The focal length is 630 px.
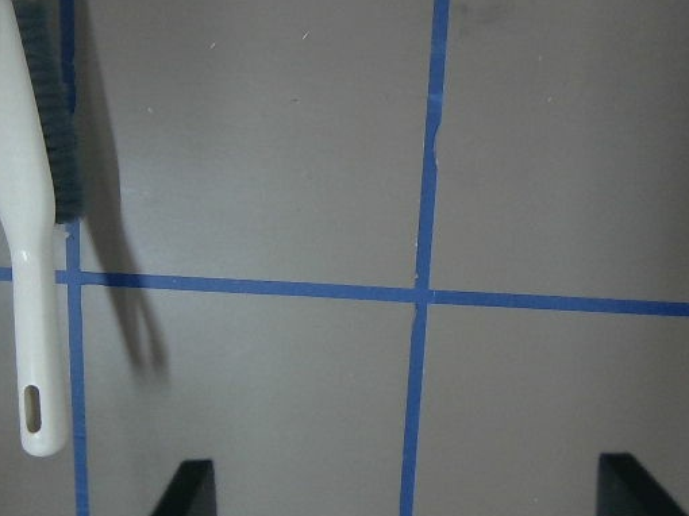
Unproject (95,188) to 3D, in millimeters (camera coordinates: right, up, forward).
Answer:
(-170, 48, 431)

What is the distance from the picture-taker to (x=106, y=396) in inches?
18.18

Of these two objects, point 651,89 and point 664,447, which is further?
point 664,447

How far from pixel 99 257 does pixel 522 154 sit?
298mm

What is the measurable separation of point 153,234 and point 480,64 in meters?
0.248

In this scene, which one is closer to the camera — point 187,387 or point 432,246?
point 432,246

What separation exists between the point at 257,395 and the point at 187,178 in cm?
16.1

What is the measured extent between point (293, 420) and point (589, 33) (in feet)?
1.089

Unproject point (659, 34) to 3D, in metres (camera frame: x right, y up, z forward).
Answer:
(0.202, 0.143, 0.394)

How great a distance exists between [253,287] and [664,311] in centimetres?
28.4

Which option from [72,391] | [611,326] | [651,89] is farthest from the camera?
[72,391]

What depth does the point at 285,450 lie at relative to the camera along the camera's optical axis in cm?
46.3

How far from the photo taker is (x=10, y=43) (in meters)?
0.361

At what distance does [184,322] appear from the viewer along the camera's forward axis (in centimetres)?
44.7

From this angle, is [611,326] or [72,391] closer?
[611,326]

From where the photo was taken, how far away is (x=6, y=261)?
44.5 centimetres

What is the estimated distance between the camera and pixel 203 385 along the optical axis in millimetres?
456

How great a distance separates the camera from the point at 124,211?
434 mm

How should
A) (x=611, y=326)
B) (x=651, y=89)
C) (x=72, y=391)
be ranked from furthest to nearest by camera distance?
(x=72, y=391)
(x=611, y=326)
(x=651, y=89)

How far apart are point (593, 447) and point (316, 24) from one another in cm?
35.2

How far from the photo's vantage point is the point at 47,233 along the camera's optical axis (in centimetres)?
38.2

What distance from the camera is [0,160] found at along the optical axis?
371 mm

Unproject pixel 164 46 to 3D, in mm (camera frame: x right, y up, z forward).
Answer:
(-118, 139, 411)
